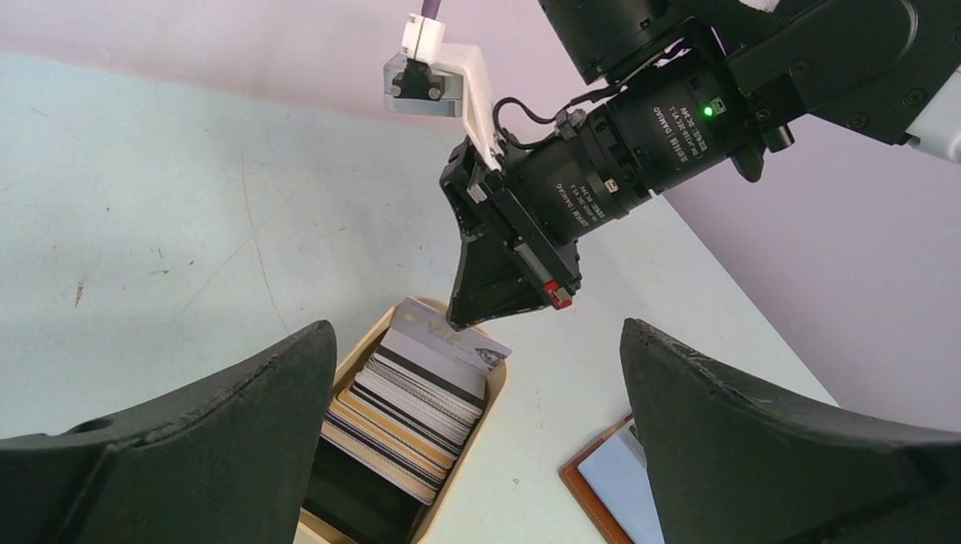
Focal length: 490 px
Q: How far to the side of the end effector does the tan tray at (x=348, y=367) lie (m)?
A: 0.09 meters left
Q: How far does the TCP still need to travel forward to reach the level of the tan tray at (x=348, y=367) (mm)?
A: 76 millimeters
